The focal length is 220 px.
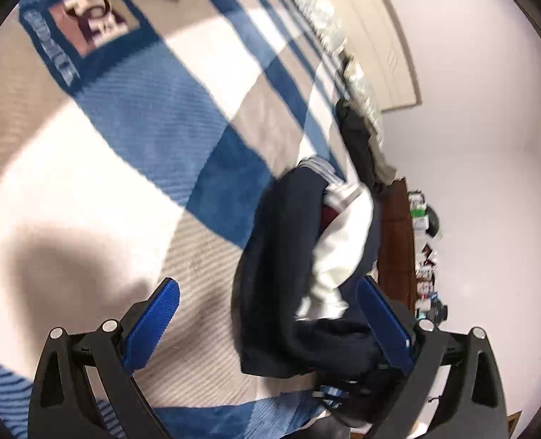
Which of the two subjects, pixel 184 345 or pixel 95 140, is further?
pixel 184 345

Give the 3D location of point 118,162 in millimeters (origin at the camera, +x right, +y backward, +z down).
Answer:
(-107, -125, -41)

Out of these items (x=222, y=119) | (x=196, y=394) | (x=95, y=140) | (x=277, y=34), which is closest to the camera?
(x=95, y=140)

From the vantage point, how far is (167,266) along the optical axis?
0.152 metres

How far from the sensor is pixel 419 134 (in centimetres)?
167.3

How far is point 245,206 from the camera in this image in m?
0.241

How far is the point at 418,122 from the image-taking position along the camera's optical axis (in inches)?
61.82

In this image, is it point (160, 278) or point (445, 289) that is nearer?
point (160, 278)

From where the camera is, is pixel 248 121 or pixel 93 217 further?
pixel 248 121

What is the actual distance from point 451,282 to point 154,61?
1940 millimetres

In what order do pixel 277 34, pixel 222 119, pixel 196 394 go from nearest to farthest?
1. pixel 196 394
2. pixel 222 119
3. pixel 277 34

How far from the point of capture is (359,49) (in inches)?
46.45

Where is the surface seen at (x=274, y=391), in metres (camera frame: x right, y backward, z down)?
(0.006, -0.232, 0.235)

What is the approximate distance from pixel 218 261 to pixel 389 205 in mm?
1585

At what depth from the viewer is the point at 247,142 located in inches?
10.39

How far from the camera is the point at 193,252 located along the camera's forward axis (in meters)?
0.175

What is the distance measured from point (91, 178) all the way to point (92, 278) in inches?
2.49

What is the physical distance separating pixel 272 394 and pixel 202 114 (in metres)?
0.356

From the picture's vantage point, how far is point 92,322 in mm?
92

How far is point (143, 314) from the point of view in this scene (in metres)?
0.069

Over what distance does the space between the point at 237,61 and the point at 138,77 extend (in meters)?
0.190

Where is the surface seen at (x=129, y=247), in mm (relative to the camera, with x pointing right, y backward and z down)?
(-96, -127, 19)

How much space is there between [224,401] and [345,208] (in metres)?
0.256
